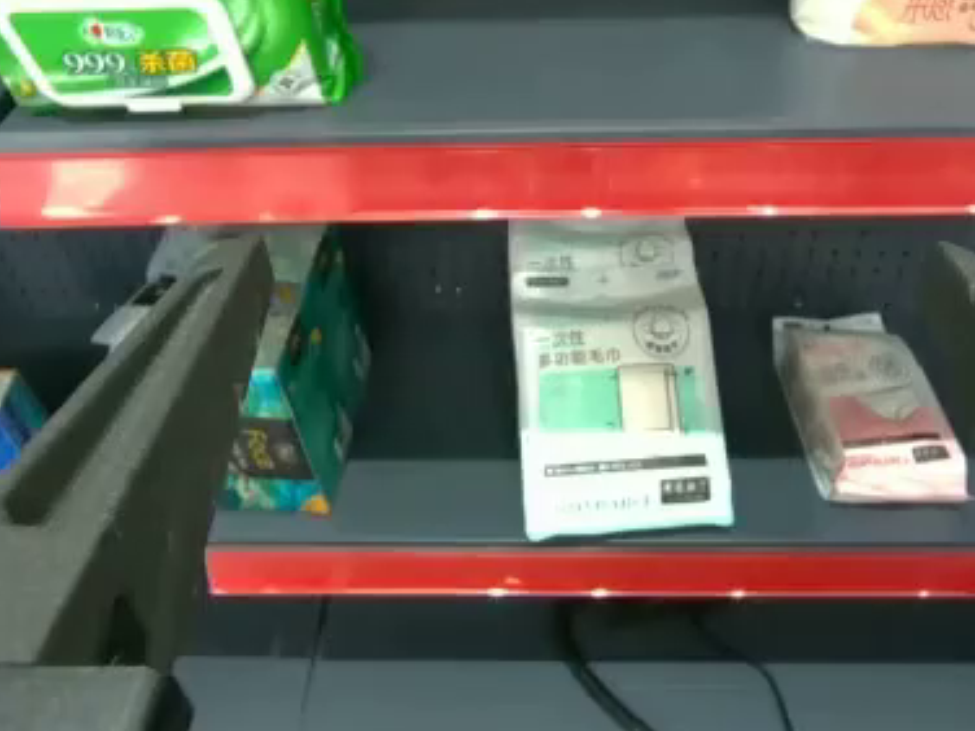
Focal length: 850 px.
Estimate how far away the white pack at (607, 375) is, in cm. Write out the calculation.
Real size ≈ 17.0 cm
Opposite edges: (519, 381), (713, 370)
Apparent size = √((713 - 519)² + (381 - 370)²) = 194 px
Distance from the camera = focal length × real size / apparent size = 850 × 17.0 / 194 = 74.5 cm
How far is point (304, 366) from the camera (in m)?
0.712
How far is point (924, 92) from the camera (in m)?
0.455
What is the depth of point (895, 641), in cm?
105.1
